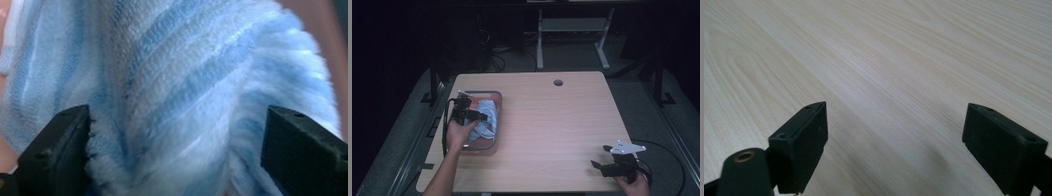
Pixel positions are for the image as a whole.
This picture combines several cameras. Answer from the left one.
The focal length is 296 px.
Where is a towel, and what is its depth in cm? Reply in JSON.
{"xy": [184, 81], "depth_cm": 7.6}
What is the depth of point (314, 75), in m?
0.11
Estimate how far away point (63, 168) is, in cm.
7.0
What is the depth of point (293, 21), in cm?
9.2
